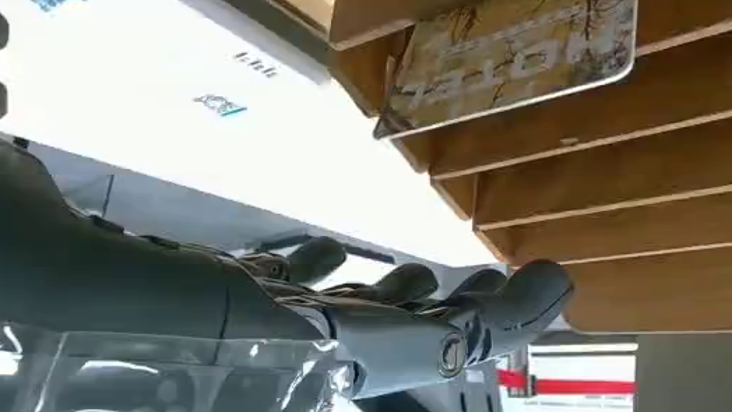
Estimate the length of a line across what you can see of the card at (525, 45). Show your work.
Physical span: about 5.4 cm
Opposite edges: (384, 96), (636, 7)
Span in the image = sqrt((636 - 384)^2 + (96 - 7)^2) = 267 px
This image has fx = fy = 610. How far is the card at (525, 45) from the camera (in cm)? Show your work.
Distance = focal length * physical span / span in the image = 610 * 5.4 / 267 = 12.3 cm
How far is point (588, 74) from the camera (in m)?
0.099
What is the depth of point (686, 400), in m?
0.295
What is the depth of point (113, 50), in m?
0.273
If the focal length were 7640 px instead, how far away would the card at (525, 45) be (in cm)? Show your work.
Distance = focal length * physical span / span in the image = 7640 * 5.4 / 267 = 154.5 cm
